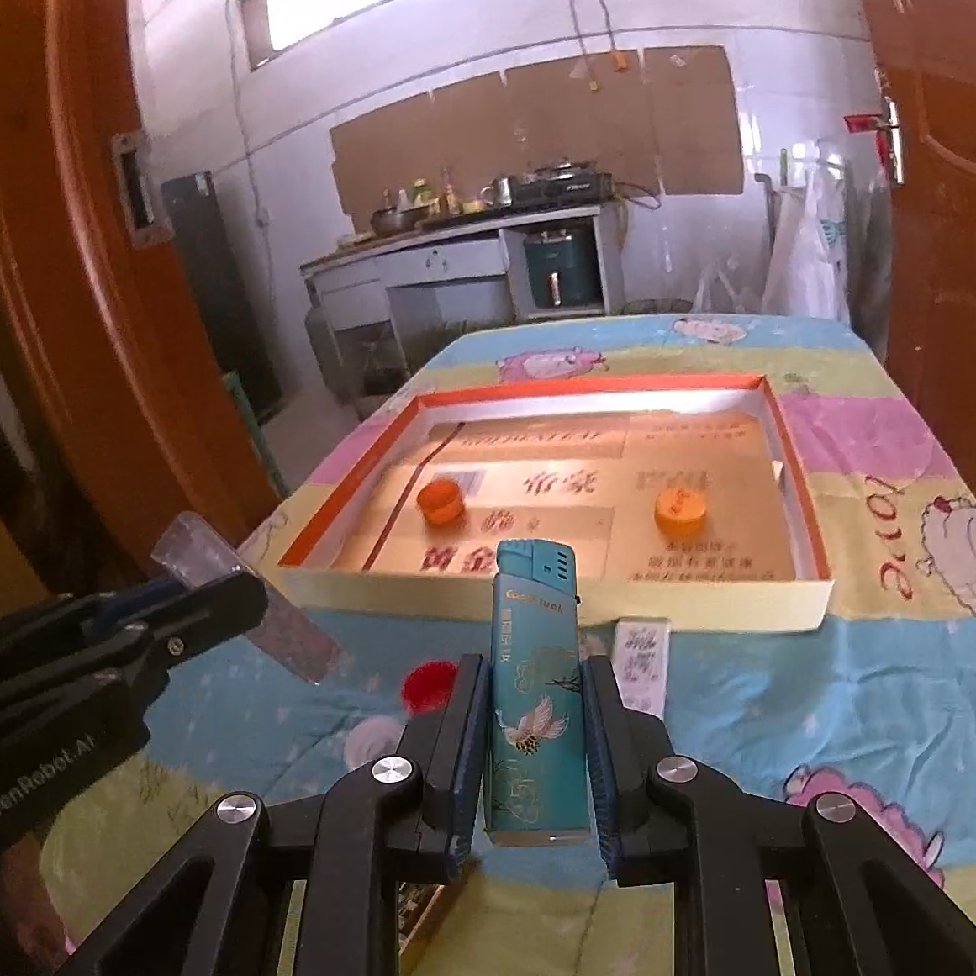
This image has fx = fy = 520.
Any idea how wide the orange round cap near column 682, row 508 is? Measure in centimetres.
2.9 centimetres
